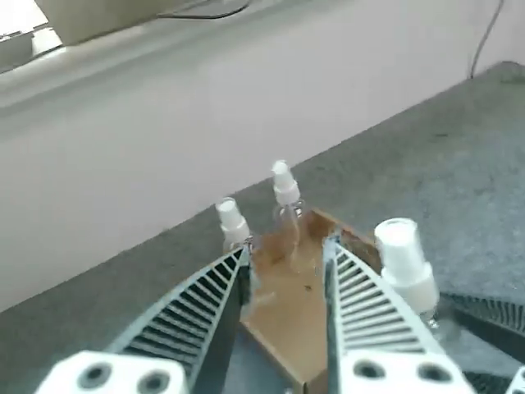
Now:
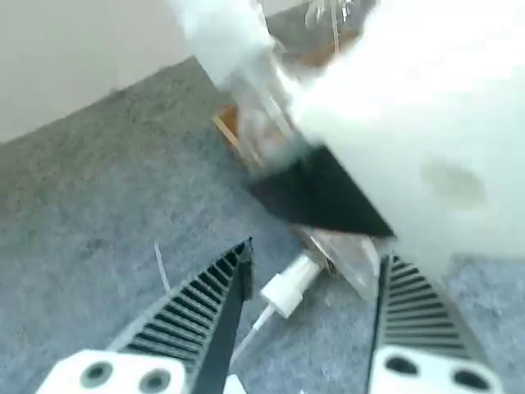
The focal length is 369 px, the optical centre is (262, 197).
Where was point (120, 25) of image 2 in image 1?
[125, 203]
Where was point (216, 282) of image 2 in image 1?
on the gripper
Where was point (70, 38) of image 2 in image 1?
[85, 217]
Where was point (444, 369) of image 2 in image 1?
on the gripper
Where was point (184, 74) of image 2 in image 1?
[175, 232]
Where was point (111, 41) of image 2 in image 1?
[118, 214]
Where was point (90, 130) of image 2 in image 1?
[98, 287]
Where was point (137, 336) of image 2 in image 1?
on the gripper
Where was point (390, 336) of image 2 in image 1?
on the gripper
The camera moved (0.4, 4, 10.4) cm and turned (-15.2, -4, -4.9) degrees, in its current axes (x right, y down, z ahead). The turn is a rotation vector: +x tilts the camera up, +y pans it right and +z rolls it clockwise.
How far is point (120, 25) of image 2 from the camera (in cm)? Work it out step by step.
Same point in image 1: (125, 203)
Lens distortion: small
Without the rotation = (125, 203) rotated by (15.2, 4, 4.9) degrees = (154, 93)
Shift in y = 93 − 25 = 68 px
Pixels from centre = 93 − 197 = -104 px
Depth = (focal length × move down − pixels from centre × move ahead) ÷ shift = (369 × 4 − (-104) × 10.4) ÷ 68 = (1476 − (-1081.6)) ÷ 68 = 2557.6 ÷ 68 = 37.6 cm
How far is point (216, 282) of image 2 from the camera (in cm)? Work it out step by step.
Same point in image 1: it moves with the camera, so can't triangulate
Estimated depth ≈ 10.8 cm
